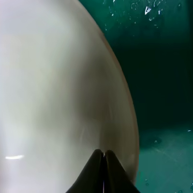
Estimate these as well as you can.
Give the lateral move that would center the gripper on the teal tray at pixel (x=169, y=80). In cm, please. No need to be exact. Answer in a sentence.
Relative to the jaws, the side-to-side position of the teal tray at pixel (x=169, y=80) is 3cm to the right.
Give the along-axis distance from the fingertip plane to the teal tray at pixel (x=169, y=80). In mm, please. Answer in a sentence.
The forward offset of the teal tray at pixel (x=169, y=80) from the gripper's fingertips along the gripper's pointing direction is 10mm.
